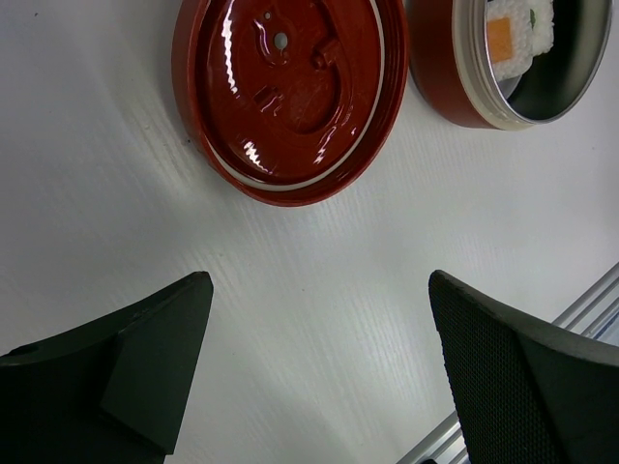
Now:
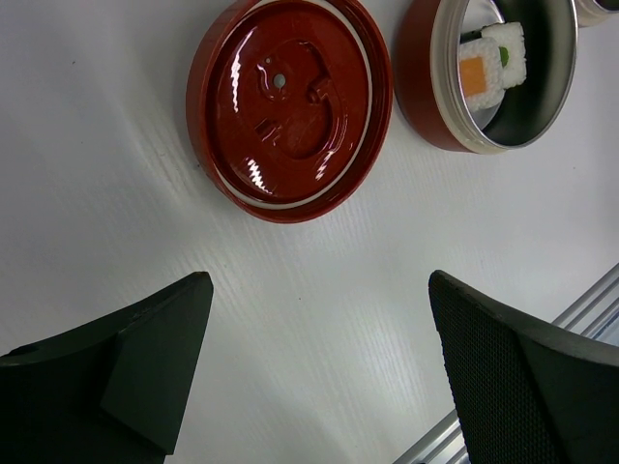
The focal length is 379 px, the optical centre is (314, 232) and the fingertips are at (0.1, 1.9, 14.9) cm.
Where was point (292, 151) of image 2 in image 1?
[295, 124]
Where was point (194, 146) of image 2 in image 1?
[183, 117]
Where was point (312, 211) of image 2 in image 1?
[317, 193]
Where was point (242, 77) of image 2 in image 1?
[237, 35]
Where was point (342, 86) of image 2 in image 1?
[352, 50]
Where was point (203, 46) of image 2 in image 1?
out of view
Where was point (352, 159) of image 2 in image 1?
[362, 135]
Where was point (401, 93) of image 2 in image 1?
[416, 59]
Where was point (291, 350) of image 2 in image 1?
[294, 345]
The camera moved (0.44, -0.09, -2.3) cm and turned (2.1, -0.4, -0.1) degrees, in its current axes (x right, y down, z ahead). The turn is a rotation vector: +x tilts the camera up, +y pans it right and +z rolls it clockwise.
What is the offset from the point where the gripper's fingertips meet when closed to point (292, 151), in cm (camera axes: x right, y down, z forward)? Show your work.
Same point in image 1: (295, 124)
Lens distortion: small
Corrected for the turn = (295, 124) rotated by (-2.1, 0.4, 0.1) degrees = (298, 139)
Disparity in y = 139 − 151 = -12 px
Pixels from centre = 139 − 232 = -93 px
Depth = (focal length × move down − pixels from centre × move ahead) / disparity = (379 × (-0.09) − (-93) × (-2.3)) / (-12) = (-34.11 − 213.9) / (-12) = -248.01 / (-12) = 20.7 cm
Right of the camera = (x − centre x) × depth / focal length = (292 − 314) × 20.7 / 379 = -1.2 cm
Down from the camera = (y − centre y) × depth / focal length = (151 − 232) × 20.7 / 379 = -4.4 cm
From the fingertips = (right, down, depth) − fingertips = (-1.2, -4.4, 20.7) − (0.1, 1.9, 14.9) = (-1.3, -6.3, 5.8) cm
Is that point where the fingertips would close? no
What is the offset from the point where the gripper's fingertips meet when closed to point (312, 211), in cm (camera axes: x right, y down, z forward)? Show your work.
Same point in image 1: (317, 193)
Lens distortion: small
Corrected for the turn = (317, 193) rotated by (-2.1, 0.4, 0.1) degrees = (320, 207)
Disparity in x = 320 − 312 = 8 px, too small to triangulate
Depth ≈ 21.8 cm
Right of the camera = (x − centre x) × depth / focal length = (312 − 314) × 21.8 / 379 = -0.1 cm
Down from the camera = (y − centre y) × depth / focal length = (211 − 232) × 21.8 / 379 = -1.2 cm
From the fingertips = (right, down, depth) − fingertips = (-0.1, -1.2, 21.8) − (0.1, 1.9, 14.9) = (-0.2, -3.1, 6.9) cm
Is that point where the fingertips would close? no
